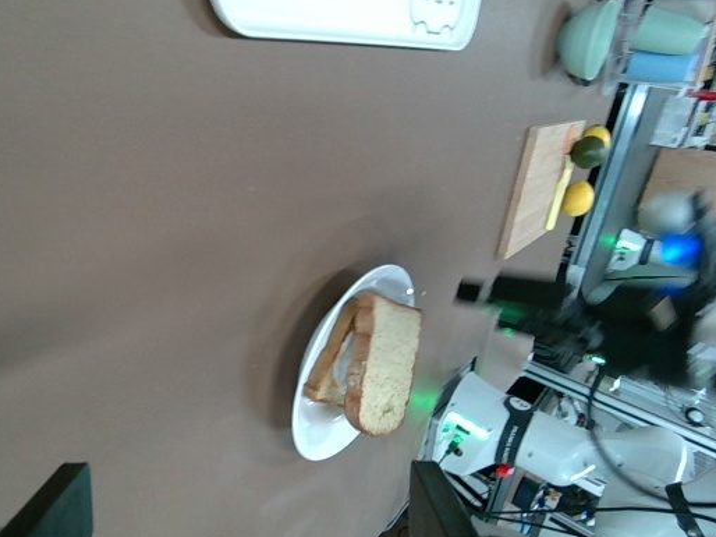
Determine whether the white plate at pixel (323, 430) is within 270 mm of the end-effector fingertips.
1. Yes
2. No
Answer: 2
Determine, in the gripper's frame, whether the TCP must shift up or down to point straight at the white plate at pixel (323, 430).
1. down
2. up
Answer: 1
